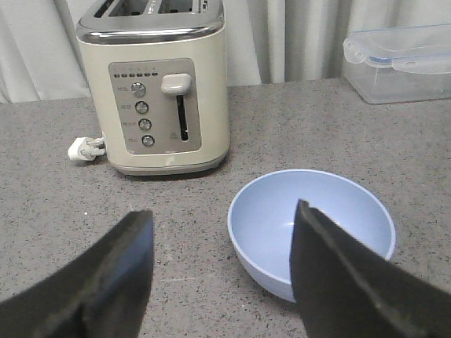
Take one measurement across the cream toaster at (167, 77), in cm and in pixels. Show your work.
Real size: about 13.9 cm
Edge pixels: (89, 83), (224, 73)
Apparent size = sqrt((224 - 89)^2 + (83 - 73)^2) = 135 px
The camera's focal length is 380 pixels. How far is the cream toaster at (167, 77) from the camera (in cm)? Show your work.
Distance = focal length * real size / apparent size = 380 * 13.9 / 135 = 39.1 cm
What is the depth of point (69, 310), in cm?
6.6
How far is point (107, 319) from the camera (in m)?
0.078
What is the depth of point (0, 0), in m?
0.569
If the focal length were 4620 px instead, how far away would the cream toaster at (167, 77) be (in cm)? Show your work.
Distance = focal length * real size / apparent size = 4620 * 13.9 / 135 = 475.7 cm
